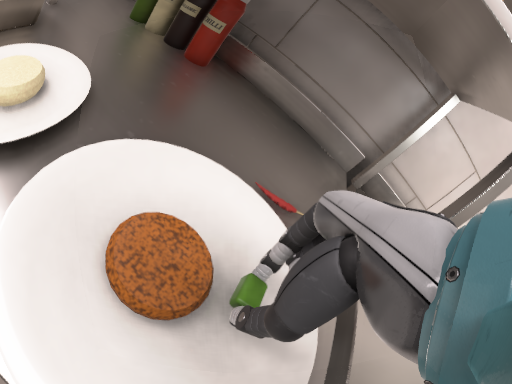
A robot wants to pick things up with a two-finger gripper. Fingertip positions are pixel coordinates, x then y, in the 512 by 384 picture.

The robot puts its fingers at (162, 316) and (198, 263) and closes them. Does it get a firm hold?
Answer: No

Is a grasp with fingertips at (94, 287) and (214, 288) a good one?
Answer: Yes

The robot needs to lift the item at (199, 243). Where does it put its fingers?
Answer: [[112, 224], [204, 307]]

